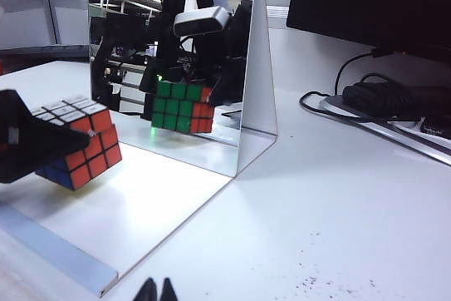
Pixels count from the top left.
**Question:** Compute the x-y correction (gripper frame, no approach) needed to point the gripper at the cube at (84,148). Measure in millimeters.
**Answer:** Left 80mm / down 81mm

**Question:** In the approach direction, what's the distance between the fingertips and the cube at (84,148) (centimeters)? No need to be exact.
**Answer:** 18cm

